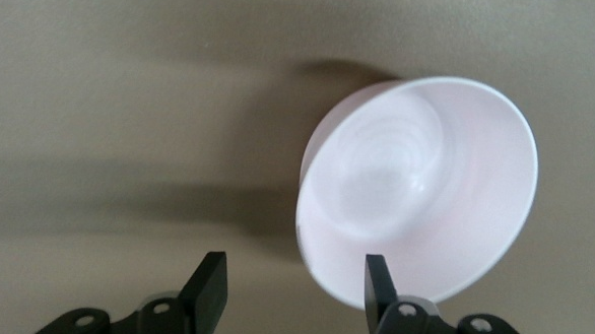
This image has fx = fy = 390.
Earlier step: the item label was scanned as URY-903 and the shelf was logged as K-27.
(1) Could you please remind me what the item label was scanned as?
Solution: URY-903
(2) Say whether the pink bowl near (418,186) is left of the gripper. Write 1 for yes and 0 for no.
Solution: 0
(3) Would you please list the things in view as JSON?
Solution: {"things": ["pale pinkish-white bowl", "two black gripper fingers", "plain brownish surface"]}
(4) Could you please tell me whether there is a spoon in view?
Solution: No, there isn't.
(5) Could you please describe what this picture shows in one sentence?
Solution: A pale, pinkish-white bowl sits tilted on a plain brownish surface, with two black gripper fingers reaching in from the bottom edge.
